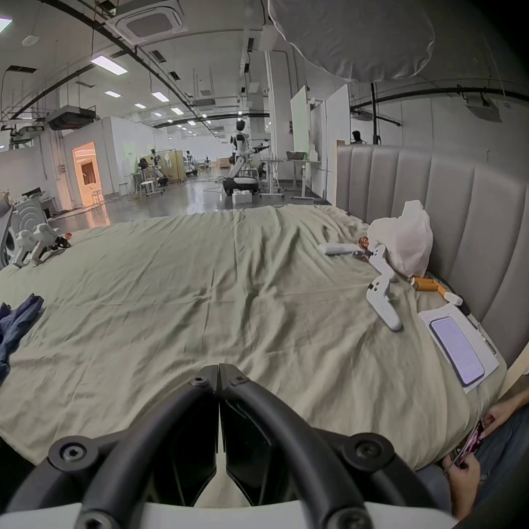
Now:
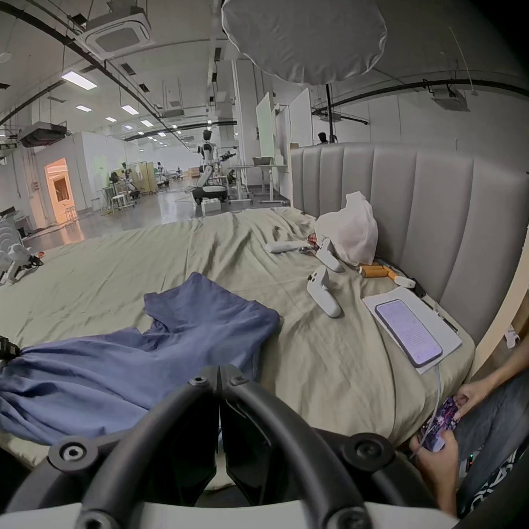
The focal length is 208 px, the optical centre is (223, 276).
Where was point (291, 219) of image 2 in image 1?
[337, 219]
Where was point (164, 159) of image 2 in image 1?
[193, 148]
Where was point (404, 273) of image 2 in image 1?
[452, 289]
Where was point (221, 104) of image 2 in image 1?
[253, 95]
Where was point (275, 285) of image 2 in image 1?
[335, 291]
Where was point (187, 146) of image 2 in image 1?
[216, 136]
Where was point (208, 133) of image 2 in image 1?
[242, 124]
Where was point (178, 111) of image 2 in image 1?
[209, 100]
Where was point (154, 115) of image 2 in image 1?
[185, 103]
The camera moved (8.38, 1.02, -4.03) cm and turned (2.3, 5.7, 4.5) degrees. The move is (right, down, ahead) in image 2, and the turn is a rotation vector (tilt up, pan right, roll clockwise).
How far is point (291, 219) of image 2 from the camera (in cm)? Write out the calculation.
Match in image 1: (337, 219)
Lens distortion: too large to triangulate
Depth ≈ 89.0 cm
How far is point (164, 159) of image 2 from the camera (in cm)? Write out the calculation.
Match in image 1: (193, 148)
Lens distortion: too large to triangulate
Depth ≈ 611.9 cm
